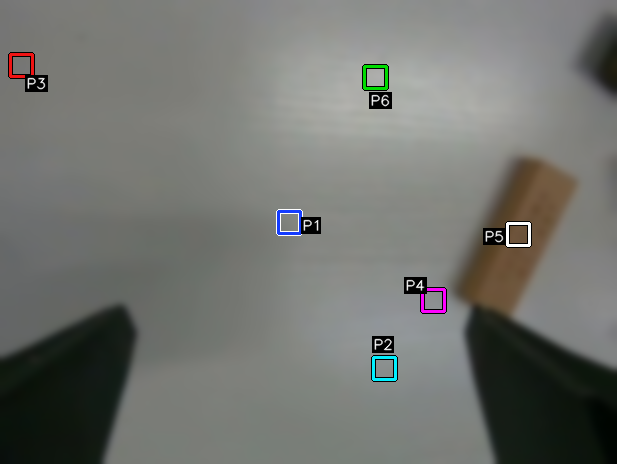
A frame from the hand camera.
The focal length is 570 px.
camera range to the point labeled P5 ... 26.1 cm.
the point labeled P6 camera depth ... 24.0 cm.
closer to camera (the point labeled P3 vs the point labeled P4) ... The point labeled P3.
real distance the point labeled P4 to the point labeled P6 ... 10.9 cm.
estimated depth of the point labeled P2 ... 27.5 cm.
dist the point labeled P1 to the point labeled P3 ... 11.8 cm.
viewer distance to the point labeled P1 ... 24.5 cm.
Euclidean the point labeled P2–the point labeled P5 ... 9.1 cm.
